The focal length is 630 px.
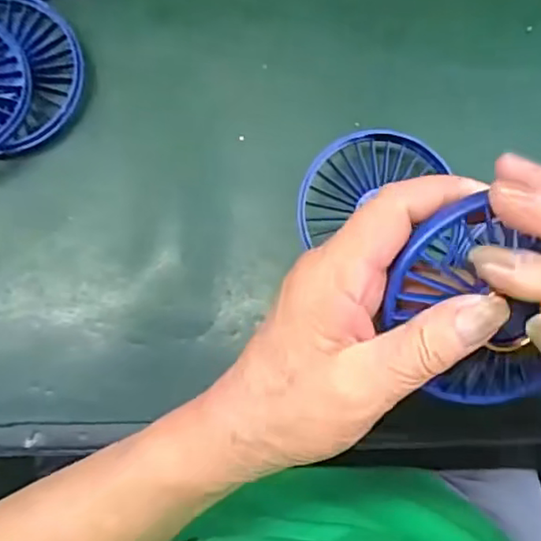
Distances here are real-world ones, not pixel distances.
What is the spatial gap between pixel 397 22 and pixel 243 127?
0.363ft

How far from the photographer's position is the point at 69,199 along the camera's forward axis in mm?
366

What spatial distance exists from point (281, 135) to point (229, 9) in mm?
79

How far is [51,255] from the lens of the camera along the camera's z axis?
358 mm

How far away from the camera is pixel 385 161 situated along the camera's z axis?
33.4 cm

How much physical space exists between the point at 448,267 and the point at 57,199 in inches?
9.31

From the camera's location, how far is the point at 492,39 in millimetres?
353

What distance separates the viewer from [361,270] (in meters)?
0.21

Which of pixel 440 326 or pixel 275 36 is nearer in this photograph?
pixel 440 326

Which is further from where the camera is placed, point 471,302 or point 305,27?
point 305,27

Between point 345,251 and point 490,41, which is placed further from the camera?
point 490,41

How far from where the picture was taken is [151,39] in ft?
1.21

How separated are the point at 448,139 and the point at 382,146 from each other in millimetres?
46

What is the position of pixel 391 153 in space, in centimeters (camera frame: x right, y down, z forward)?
(6.6, -6.3, 33.4)

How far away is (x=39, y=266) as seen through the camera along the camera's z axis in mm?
358

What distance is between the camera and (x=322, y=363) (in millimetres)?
208

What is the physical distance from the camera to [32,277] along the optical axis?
14.07 inches

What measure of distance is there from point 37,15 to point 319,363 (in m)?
0.28

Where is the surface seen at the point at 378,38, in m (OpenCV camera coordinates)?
(0.064, -0.135, 0.364)

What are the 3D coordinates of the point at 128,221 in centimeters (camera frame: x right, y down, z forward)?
(-7.4, -2.6, 35.8)

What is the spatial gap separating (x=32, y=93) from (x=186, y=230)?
10.9 cm
